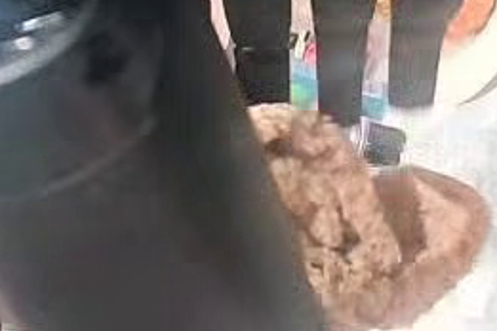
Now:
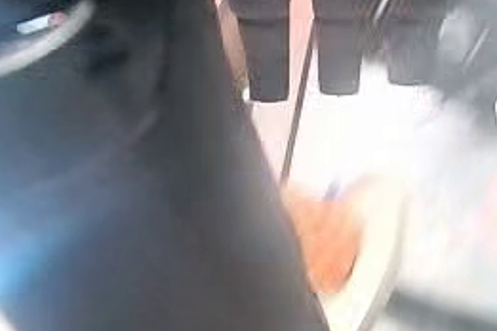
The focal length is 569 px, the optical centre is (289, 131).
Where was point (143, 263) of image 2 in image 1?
on the gripper
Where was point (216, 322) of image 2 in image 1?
on the gripper
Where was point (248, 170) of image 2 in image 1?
on the gripper
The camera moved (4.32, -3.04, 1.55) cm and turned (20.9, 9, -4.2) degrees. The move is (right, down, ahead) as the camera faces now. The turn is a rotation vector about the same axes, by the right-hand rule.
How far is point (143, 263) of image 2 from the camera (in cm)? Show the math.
Match in image 1: it moves with the camera, so can't triangulate
Estimated depth ~ 5.8 cm
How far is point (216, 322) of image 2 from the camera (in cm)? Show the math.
Match in image 1: it moves with the camera, so can't triangulate
Estimated depth ~ 6.5 cm
